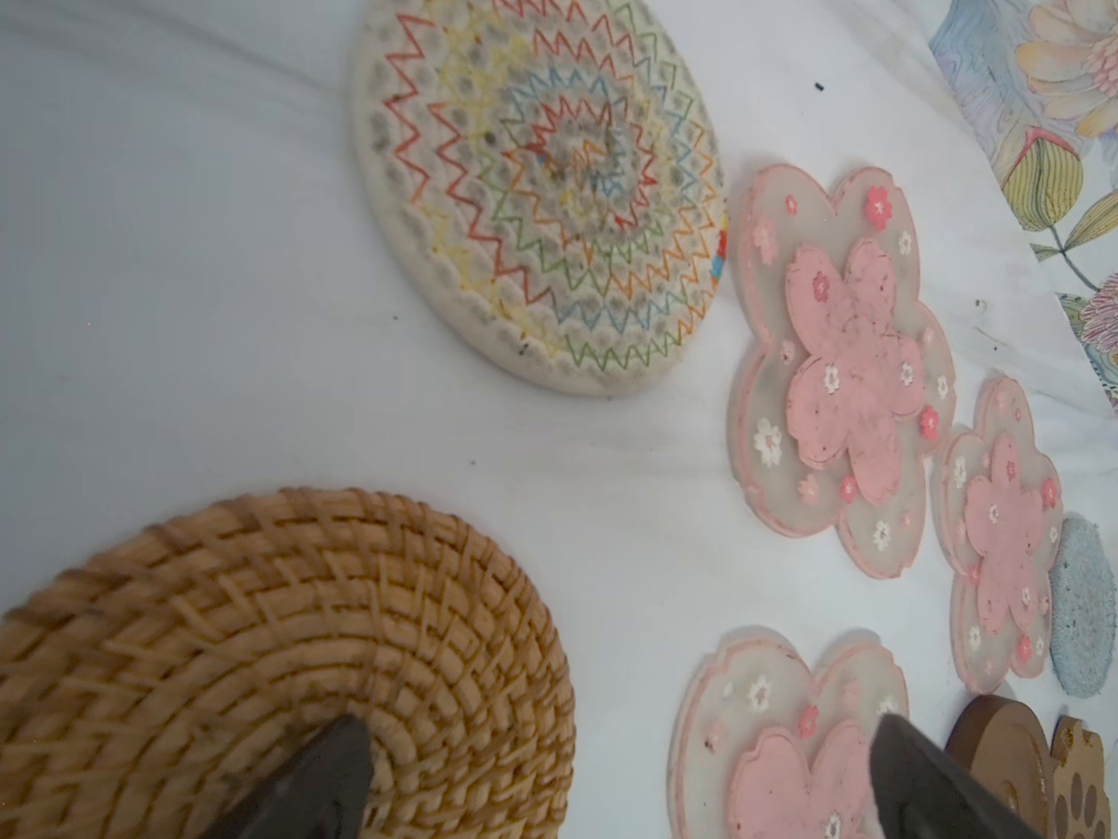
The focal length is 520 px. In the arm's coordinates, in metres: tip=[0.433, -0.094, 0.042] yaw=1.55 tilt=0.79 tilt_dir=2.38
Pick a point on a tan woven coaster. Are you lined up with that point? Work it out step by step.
Tan woven coaster: pixel (294, 608)
Spot straight below the gripper: (540, 702)
Gap right in the image ~ -0.050 m
Gap up in the image ~ 0.025 m
Image right, in the arm's axes = (cos(yaw), sin(yaw)) = (cos(1.55), sin(1.55)) = (0.021, 1.000)
Image up, in the arm's axes = (-sin(yaw), cos(yaw)) = (-1.000, 0.021)
Move = gap right * image right + gap up * image up = -0.050 * (0.021, 1.000) + 0.025 * (-1.000, 0.021) = (-0.026, -0.049) m
Goal = tip + move = (0.433, -0.094) + (-0.026, -0.049) = (0.407, -0.143) m
Length of the move = sqrt((-0.026)**2 + (-0.049)**2) = 0.055 m
Lined up (within 0.02 m)? 0.055 >= 0.02, so no
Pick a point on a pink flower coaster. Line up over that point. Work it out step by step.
Pink flower coaster: pixel (846, 389)
Spot straight below the gripper: (540, 702)
Gap right in the image ~ 0.128 m
Gap up in the image ~ 0.082 m
Image right, in the arm's axes = (cos(yaw), sin(yaw)) = (cos(1.55), sin(1.55)) = (0.021, 1.000)
Image up, in the arm's axes = (-sin(yaw), cos(yaw)) = (-1.000, 0.021)
Move = gap right * image right + gap up * image up = 0.128 * (0.021, 1.000) + 0.082 * (-1.000, 0.021) = (-0.079, 0.130) m
Goal = tip + move = (0.433, -0.094) + (-0.079, 0.130) = (0.354, 0.036) m
Length of the move = sqrt((-0.079)**2 + 0.130**2) = 0.152 m
Already lined up (within 0.02 m)? 0.152 >= 0.02, so no
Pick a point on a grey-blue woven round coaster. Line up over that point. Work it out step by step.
Grey-blue woven round coaster: pixel (1084, 592)
Spot straight below the gripper: (540, 702)
Gap right in the image ~ 0.380 m
Gap up in the image ~ -0.013 m (as if seen from straight overhead; perspective puts the point's pixel above the landing spot)
Image right, in the arm's axes = (cos(yaw), sin(yaw)) = (cos(1.55), sin(1.55)) = (0.021, 1.000)
Image up, in the arm's axes = (-sin(yaw), cos(yaw)) = (-1.000, 0.021)
Move = gap right * image right + gap up * image up = 0.380 * (0.021, 1.000) + (-0.013) * (-1.000, 0.021) = (0.021, 0.380) m
Goal = tip + move = (0.433, -0.094) + (0.021, 0.380) = (0.454, 0.286) m
Length of the move = sqrt(0.021**2 + 0.380**2) = 0.381 m
Already lined up (within 0.02 m)? 0.381 >= 0.02, so no
